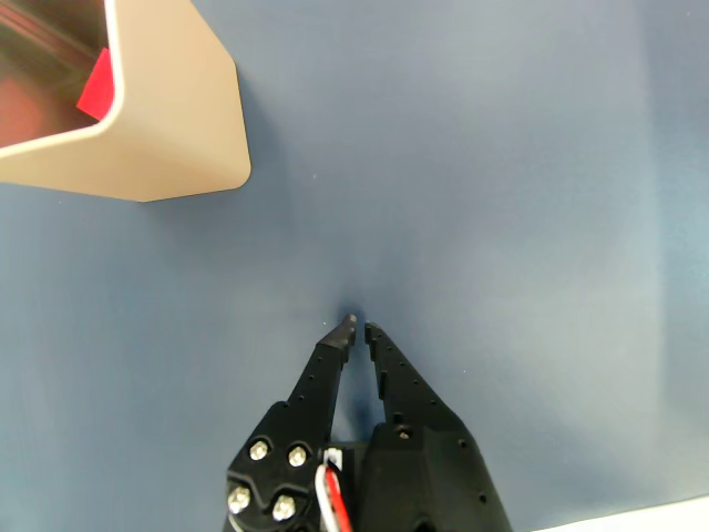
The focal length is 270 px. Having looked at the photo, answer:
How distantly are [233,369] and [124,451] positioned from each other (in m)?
0.092

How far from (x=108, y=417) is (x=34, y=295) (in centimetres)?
9.2

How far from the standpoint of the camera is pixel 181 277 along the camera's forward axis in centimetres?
16.7

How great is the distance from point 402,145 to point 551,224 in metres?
0.095

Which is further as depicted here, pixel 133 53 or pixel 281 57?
pixel 281 57

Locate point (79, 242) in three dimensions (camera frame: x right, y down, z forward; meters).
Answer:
(-0.169, -0.015, 0.170)

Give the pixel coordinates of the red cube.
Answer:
[95, 83]

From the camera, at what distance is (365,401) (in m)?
0.164

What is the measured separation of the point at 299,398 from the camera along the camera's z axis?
0.092 meters

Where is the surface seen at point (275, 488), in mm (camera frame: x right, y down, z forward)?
(-18, 56, 68)

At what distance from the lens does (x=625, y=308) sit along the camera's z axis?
15.3cm

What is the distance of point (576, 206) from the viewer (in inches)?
6.03

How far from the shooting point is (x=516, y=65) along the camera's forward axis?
0.501 feet

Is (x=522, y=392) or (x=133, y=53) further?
(x=522, y=392)

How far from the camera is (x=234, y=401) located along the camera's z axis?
0.550ft

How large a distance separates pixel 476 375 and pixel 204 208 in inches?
7.46

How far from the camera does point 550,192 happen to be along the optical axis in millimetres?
154

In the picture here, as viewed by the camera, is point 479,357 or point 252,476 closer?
point 252,476
